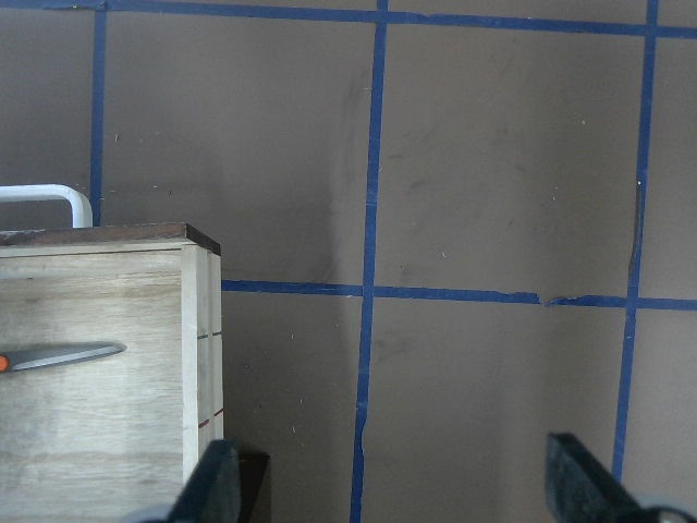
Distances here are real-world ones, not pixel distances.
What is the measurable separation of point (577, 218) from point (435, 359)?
0.178 metres

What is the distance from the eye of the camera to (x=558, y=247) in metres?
0.450

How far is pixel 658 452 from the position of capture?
0.464 m

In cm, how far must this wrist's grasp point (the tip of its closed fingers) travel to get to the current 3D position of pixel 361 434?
31.5

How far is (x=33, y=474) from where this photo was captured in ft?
1.102

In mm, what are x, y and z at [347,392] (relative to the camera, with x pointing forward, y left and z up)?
(457, 2, -117)

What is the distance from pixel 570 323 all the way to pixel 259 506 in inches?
12.77

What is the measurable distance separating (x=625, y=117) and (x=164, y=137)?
1.325 ft

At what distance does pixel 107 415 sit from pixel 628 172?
462mm

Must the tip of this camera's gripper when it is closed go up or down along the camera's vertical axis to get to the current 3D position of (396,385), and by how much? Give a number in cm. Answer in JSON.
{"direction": "down", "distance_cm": 5.2}

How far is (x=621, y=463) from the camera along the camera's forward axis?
0.464m

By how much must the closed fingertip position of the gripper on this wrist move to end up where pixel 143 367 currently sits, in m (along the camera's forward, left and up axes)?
(0.184, 0.153, -0.013)

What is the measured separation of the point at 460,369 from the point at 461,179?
17.1 centimetres

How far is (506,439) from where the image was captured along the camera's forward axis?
461mm

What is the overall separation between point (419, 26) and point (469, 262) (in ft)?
0.685

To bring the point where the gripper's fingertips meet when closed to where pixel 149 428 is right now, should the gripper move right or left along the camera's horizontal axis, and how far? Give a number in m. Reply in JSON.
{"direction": "left", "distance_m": 0.147}

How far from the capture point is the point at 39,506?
334 mm

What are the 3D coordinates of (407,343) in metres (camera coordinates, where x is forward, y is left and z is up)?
(0.455, -0.052, -0.072)

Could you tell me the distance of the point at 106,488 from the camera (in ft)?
1.101

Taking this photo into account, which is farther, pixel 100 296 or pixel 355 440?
pixel 355 440

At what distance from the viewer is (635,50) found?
1.440ft

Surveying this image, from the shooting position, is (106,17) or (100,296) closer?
(100,296)

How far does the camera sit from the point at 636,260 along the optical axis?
0.452 metres

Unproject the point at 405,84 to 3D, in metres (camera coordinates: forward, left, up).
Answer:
(0.439, -0.048, 0.155)
